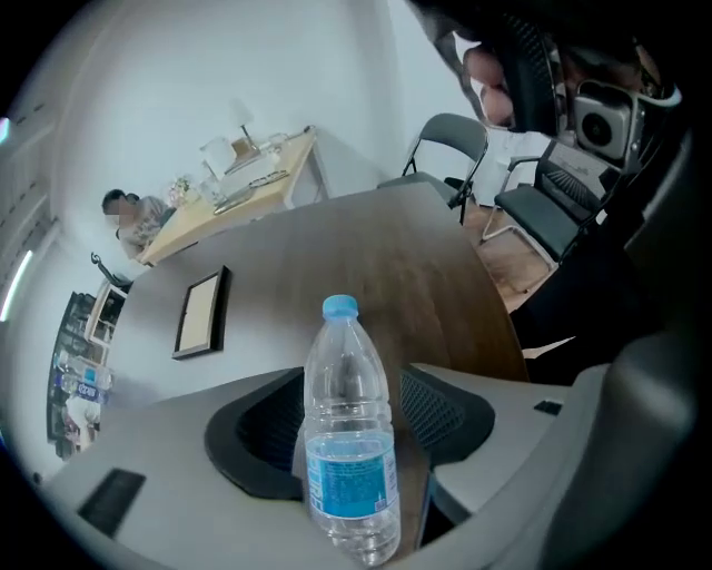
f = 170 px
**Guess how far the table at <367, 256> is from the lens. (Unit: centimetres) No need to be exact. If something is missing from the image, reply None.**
roughly 23 cm

